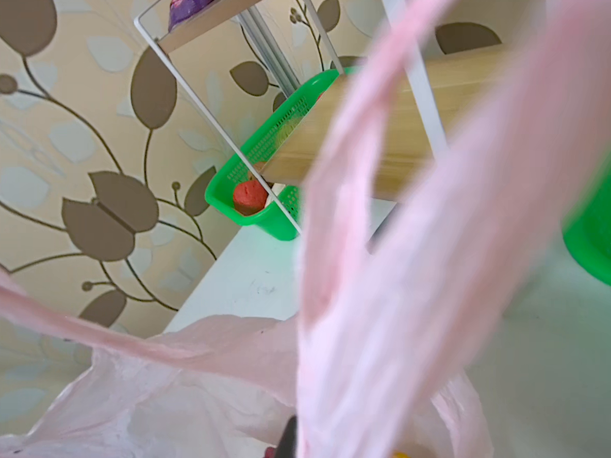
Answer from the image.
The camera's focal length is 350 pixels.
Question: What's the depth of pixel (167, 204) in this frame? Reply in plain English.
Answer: About 72.1 cm from the camera.

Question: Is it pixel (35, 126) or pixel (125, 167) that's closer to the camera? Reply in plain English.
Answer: Pretty sure it's pixel (35, 126).

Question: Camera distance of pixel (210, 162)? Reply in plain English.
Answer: Around 76.9 cm.

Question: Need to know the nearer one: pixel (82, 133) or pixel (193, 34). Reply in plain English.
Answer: I'd say pixel (193, 34).

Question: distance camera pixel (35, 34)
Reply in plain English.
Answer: The depth is 56.3 cm.

